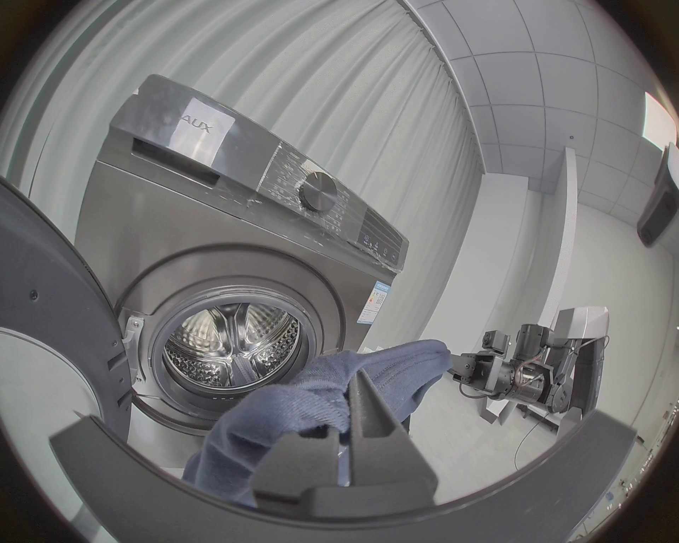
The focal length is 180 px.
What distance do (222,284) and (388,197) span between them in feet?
3.753

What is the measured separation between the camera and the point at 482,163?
206.6cm

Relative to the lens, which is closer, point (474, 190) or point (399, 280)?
point (399, 280)

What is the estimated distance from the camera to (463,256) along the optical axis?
7.238 ft

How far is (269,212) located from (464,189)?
248.3 centimetres

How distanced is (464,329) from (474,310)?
265mm

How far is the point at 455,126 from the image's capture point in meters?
1.407

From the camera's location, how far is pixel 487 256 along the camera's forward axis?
2.007m

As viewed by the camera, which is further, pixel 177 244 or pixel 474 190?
pixel 474 190

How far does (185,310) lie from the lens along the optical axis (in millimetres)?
206

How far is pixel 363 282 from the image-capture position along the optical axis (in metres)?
0.386

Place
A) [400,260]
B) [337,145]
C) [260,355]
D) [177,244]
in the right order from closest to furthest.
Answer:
1. [177,244]
2. [400,260]
3. [260,355]
4. [337,145]

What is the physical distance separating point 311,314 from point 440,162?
178.6 cm

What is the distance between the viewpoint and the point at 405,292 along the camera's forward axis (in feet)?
5.467

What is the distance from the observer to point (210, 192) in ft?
0.595

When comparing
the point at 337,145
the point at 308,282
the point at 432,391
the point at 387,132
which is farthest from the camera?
the point at 432,391

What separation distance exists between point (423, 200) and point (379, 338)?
1.323 meters

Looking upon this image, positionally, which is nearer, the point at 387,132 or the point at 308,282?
the point at 308,282

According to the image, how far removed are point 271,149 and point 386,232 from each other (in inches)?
10.62

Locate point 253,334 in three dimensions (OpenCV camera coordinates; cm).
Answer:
(-30.6, 22.8, 59.7)

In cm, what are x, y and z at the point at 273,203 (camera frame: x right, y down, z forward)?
(-8.7, -8.8, 22.8)

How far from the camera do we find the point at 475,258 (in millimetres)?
2101

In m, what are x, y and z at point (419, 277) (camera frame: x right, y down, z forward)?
(0.795, 0.074, 1.731)
